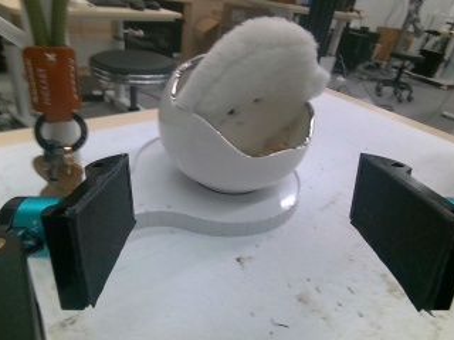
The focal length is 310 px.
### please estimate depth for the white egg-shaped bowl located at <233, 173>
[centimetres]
23.9

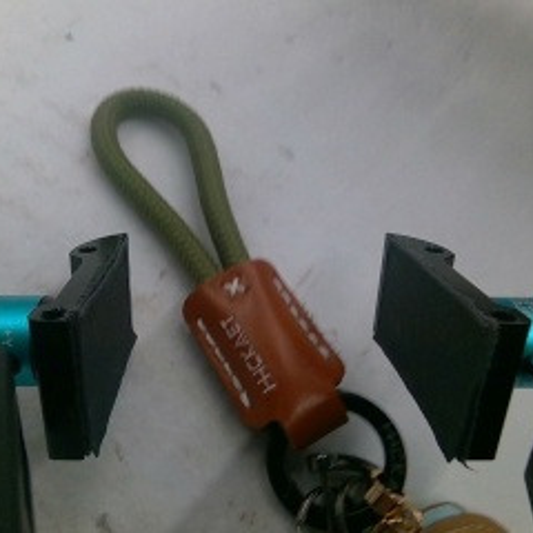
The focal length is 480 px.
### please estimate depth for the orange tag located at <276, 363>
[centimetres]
10.0

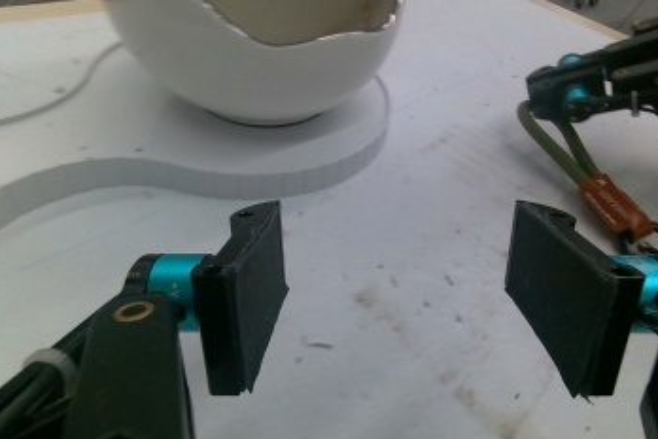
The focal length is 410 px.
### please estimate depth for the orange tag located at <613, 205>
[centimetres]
21.6

